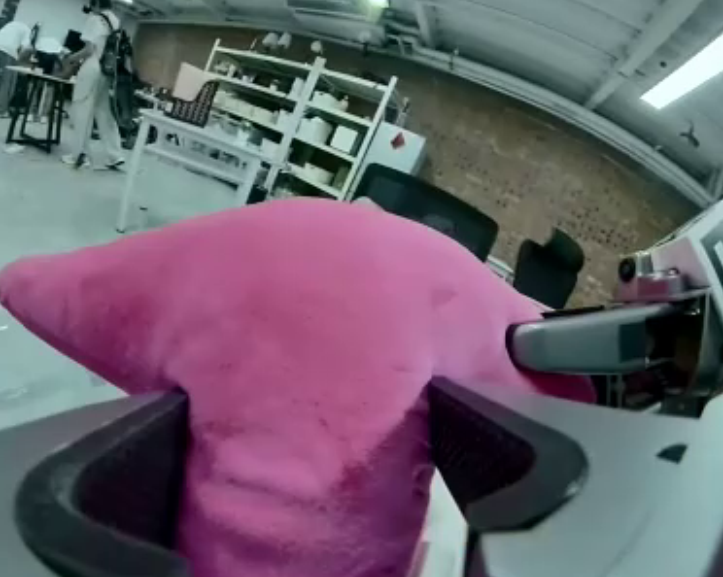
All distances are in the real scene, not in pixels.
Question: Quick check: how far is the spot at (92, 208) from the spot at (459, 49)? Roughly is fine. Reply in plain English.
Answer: ~4.1 metres

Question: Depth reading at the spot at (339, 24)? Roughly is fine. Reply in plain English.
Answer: Close to 2.8 metres.

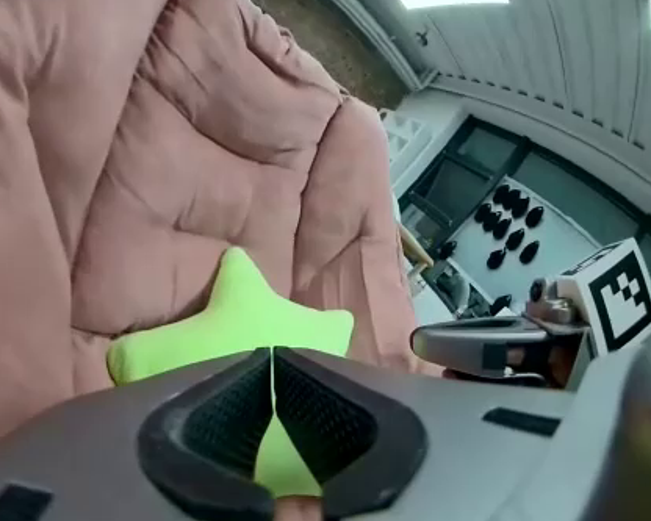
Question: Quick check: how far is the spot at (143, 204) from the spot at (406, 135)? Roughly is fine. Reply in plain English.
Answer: ~3.4 metres

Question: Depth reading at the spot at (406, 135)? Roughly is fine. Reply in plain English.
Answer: Close to 2.9 metres.

